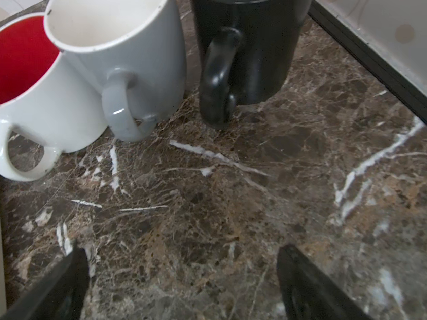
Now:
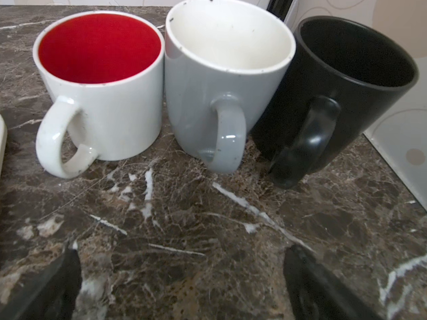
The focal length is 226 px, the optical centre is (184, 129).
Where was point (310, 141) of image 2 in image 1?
[212, 81]
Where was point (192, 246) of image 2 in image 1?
[156, 202]
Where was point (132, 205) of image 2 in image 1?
[102, 182]
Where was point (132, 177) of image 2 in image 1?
[99, 158]
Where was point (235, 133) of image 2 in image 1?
[120, 107]
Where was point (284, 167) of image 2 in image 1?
[205, 112]
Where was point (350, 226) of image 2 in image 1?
[307, 140]
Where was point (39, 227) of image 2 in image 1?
[36, 220]
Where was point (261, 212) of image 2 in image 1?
[216, 154]
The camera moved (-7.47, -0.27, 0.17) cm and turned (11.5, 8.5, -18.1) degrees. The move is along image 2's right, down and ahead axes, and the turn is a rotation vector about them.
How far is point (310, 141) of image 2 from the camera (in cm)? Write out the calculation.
Match in image 1: (212, 81)
Lens distortion: small
With the camera's turn undone = (212, 81) rotated by (-11.5, -8.5, 18.1) degrees = (185, 132)
Shift in x = 185 - 310 = -125 px
Pixels from centre = 185 - 184 = 1 px
Depth = (focal length * move right - pixels from centre * move ahead) / shift = (226 * (-7.47) - 1 * 0.17) / (-125) = (-1688.22 - 0.17) / (-125) = -1688.39 / (-125) = 13.5 cm
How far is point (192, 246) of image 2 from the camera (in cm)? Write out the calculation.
Match in image 1: (156, 202)
Lens distortion: small, but non-square pixels can throw off triangulation
Depth by eye ≈ 15.9 cm
